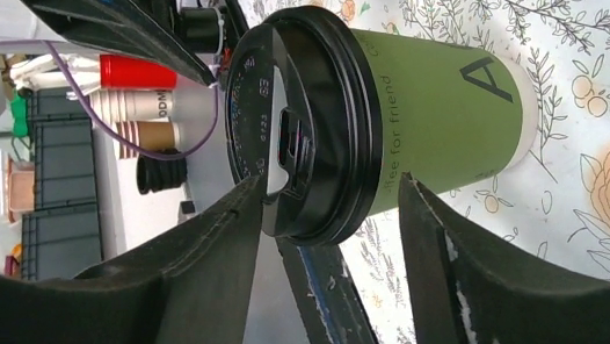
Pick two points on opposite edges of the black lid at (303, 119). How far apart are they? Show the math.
Real size ≈ 8.4 cm
Edges: (295, 8), (312, 243)
Apparent size = sqrt((312 - 295)^2 + (243 - 8)^2) = 236 px
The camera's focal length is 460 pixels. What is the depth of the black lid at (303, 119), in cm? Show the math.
Distance = focal length * real size / apparent size = 460 * 8.4 / 236 = 16.4 cm
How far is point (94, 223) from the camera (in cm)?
243.9
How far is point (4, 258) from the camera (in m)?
2.439
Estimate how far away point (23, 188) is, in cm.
245.0
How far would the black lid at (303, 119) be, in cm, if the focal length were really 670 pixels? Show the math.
Distance = focal length * real size / apparent size = 670 * 8.4 / 236 = 23.8 cm
